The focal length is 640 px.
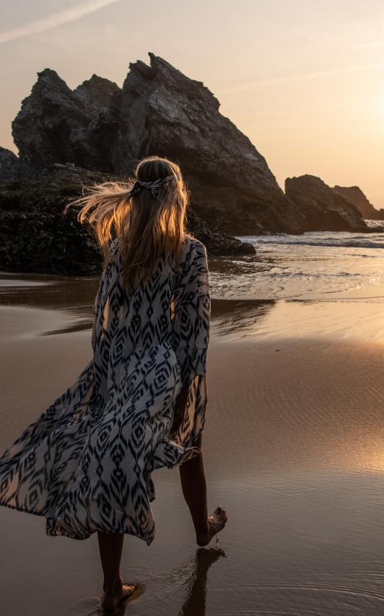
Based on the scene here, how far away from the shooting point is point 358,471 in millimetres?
3371

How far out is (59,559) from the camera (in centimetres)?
266

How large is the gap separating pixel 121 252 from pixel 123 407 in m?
0.61

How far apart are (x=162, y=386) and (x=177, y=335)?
262 millimetres

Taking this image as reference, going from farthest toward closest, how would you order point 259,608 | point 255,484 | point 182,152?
point 182,152 > point 255,484 > point 259,608

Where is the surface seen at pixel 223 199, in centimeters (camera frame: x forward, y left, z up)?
(5786, -285, 979)

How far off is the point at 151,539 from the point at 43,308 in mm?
6973

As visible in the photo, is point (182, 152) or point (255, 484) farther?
point (182, 152)

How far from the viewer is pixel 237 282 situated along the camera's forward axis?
1255 cm

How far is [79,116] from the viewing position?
6568 cm

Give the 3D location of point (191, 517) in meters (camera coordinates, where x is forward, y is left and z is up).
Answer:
(2.94, 0.00, -0.95)

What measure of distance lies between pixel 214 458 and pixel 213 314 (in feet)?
15.6

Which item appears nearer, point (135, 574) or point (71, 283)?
point (135, 574)

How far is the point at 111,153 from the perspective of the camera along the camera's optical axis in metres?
61.1

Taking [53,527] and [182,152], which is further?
[182,152]

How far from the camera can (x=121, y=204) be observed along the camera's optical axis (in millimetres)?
2583

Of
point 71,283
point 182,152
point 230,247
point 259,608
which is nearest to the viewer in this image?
point 259,608

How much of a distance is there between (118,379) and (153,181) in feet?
2.61

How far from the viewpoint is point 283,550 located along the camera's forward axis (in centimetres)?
265

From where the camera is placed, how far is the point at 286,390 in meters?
4.81

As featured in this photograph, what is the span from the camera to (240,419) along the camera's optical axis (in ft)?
13.9

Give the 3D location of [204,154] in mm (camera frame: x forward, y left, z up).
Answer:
(58291, -1156, 14042)

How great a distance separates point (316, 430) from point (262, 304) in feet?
17.4
